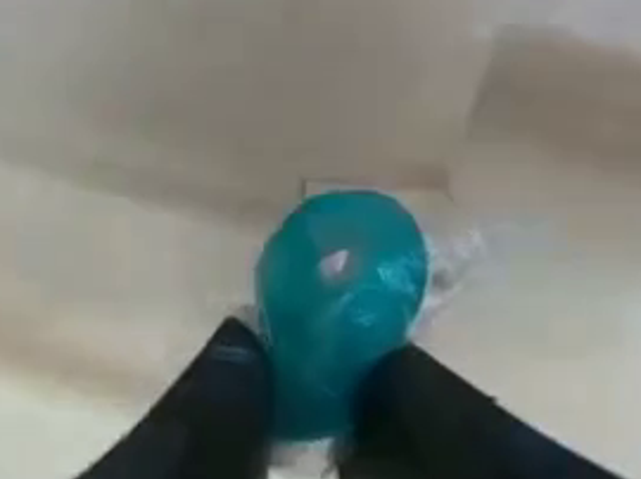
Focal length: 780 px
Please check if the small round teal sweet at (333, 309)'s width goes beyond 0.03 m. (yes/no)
no
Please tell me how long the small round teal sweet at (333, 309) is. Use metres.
0.031
